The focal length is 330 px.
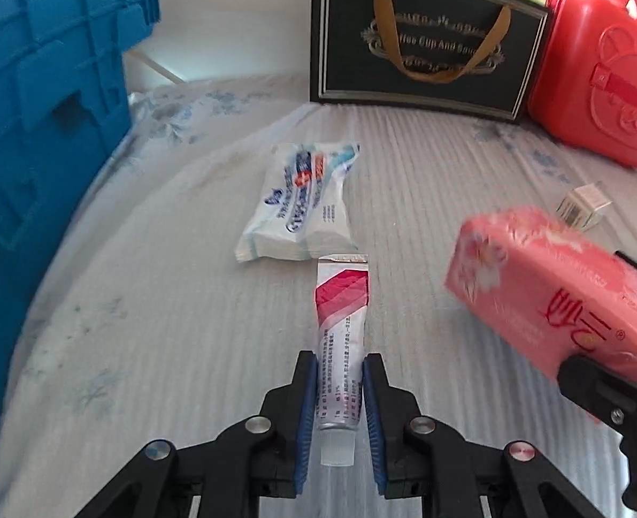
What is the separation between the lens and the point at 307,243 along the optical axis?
20.0cm

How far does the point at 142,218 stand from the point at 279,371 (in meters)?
0.16

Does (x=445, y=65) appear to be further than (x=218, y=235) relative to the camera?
Yes

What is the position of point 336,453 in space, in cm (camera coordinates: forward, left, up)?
(10.6, -0.6, -7.1)

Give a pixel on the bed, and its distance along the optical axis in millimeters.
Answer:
(176,324), 181 millimeters

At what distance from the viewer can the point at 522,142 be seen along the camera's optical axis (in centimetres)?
33.6

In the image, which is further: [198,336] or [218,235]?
[218,235]

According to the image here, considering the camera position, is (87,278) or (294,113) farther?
(294,113)

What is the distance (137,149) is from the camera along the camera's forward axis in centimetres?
29.1

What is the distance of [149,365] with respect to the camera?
0.539 feet

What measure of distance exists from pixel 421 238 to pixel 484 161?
150 millimetres

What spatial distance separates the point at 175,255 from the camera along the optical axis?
0.21m

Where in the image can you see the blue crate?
(16, 142)

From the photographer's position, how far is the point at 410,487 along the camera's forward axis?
0.06 metres

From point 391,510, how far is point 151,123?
428 millimetres

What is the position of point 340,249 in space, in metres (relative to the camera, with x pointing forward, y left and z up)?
(0.201, -0.014, 0.006)

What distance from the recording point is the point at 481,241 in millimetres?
143

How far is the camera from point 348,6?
26.5 cm

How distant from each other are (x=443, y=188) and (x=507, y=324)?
15.9 centimetres

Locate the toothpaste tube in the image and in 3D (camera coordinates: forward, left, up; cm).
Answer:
[340, 344], at (12.6, -0.8, -3.3)
